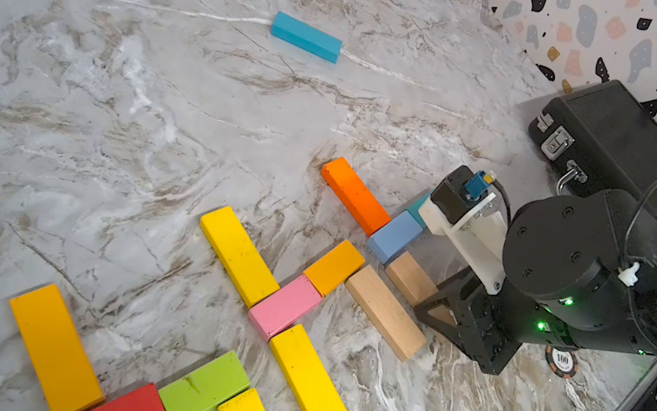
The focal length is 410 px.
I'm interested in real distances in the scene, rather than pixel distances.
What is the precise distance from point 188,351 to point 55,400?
8.7 centimetres

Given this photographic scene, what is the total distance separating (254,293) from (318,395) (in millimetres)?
96

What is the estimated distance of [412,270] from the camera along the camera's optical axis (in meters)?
0.410

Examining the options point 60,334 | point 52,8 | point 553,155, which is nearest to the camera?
point 60,334

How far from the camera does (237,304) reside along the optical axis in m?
0.358

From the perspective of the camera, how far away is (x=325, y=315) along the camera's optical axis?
1.228ft

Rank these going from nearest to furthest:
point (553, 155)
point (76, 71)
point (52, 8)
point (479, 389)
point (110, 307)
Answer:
point (110, 307), point (479, 389), point (76, 71), point (52, 8), point (553, 155)

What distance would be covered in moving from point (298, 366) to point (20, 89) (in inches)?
13.86

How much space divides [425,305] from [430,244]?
0.092 m

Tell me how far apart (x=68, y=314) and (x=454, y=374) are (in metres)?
0.329

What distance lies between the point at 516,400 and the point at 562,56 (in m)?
0.605

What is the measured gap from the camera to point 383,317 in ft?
1.226

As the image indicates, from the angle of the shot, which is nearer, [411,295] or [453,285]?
[453,285]

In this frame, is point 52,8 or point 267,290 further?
point 52,8

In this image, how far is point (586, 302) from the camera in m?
0.199

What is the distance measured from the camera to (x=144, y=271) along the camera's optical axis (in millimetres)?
354

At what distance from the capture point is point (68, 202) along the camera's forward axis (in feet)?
1.212

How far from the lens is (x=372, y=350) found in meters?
0.368

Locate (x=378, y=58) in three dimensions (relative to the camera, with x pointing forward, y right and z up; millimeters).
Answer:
(611, 74, 193)

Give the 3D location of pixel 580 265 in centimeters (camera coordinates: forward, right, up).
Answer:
(20.0, 13.0, -3.0)

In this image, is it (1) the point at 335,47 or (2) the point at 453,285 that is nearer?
(2) the point at 453,285

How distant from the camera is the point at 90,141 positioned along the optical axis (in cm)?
40.7

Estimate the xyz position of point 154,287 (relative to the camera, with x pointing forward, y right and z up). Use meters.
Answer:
(0.348, -0.143, -0.066)
